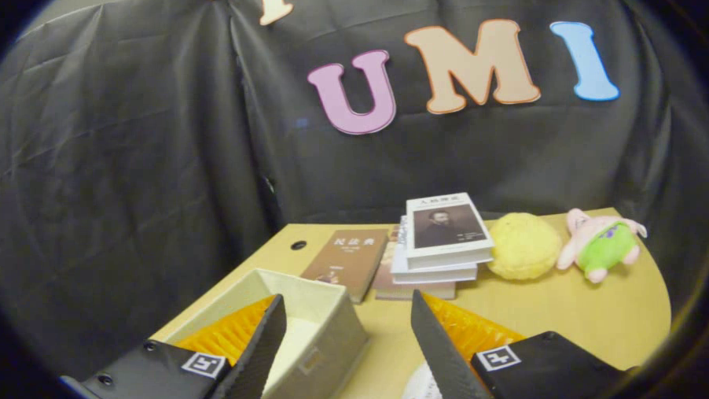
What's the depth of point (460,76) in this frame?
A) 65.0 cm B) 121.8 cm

A

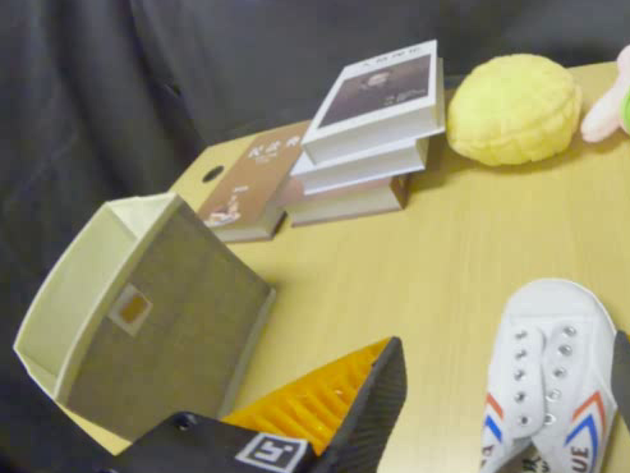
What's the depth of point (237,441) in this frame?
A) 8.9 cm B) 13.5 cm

A

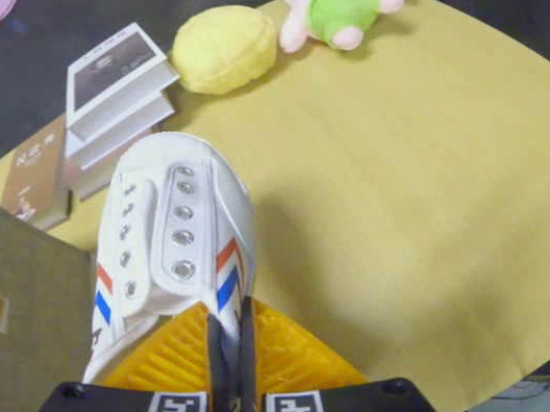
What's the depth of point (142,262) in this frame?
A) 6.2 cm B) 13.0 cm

B

